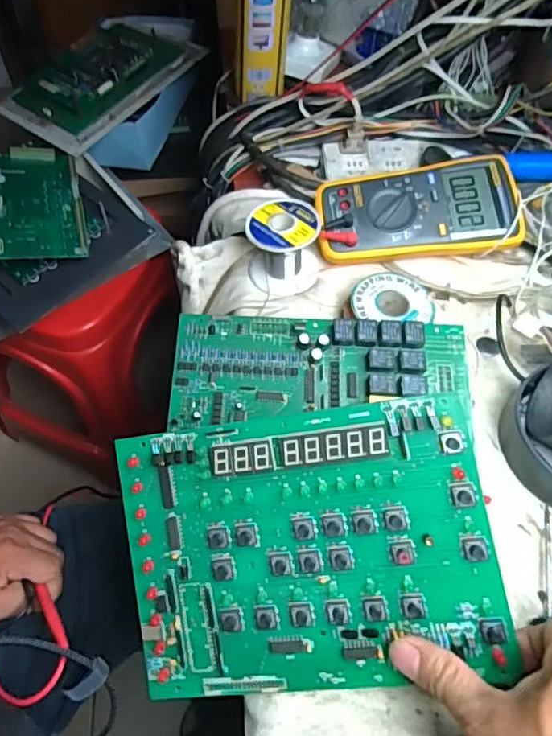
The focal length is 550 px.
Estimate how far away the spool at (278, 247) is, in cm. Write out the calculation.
Endpoints: (282, 199), (282, 296)
Real size ≈ 9.0 cm
Apparent size = 296 - 199 = 97 px
Distance = focal length * real size / apparent size = 550 * 9.0 / 97 = 51.0 cm
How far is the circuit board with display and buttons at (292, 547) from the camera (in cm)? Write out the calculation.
Endpoints: (133, 585), (491, 537)
Real size ≈ 21.8 cm
Apparent size = sqrt((491 - 133)^2 + (585 - 537)^2) = 361 px
Distance = focal length * real size / apparent size = 550 * 21.8 / 361 = 33.2 cm
